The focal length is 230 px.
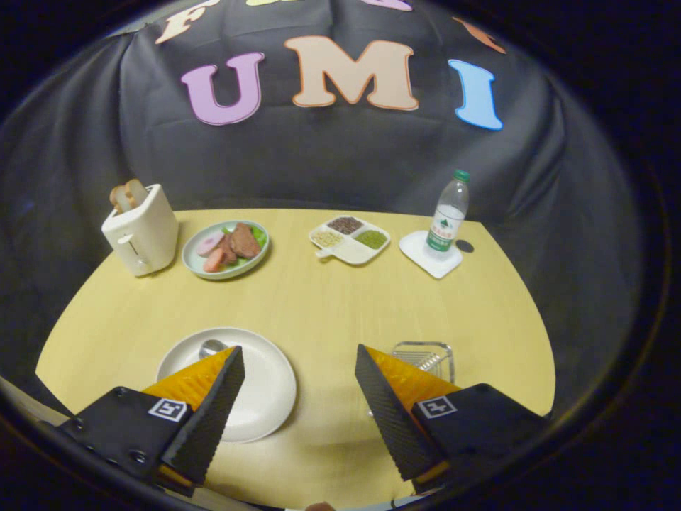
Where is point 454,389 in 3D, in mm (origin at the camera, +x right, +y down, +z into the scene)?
(59, 71, 84)

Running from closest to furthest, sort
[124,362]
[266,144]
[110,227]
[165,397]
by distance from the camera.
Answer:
[165,397], [124,362], [110,227], [266,144]

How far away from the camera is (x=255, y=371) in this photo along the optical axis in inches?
10.81

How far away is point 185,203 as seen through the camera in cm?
74.4

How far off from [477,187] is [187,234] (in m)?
0.918

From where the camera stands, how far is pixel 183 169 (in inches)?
25.25

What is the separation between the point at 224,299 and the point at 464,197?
1.675ft

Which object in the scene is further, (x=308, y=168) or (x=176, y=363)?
(x=308, y=168)

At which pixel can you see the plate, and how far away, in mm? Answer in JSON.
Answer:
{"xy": [264, 389], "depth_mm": 253}

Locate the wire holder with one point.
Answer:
[426,354]

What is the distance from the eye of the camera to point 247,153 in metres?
0.624

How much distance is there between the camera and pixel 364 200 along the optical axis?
731 mm

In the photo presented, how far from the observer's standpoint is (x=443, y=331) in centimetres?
35.1

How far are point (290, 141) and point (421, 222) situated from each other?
1.511 feet

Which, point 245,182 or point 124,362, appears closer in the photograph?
point 124,362

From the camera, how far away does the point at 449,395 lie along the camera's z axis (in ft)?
0.236

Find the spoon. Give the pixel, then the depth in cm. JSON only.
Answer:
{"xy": [210, 348], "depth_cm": 28.3}

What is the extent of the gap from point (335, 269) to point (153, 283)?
16.49 inches

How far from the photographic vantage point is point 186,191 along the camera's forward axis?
0.709 meters

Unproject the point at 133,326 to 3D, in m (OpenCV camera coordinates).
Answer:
(-0.401, 0.159, 0.302)
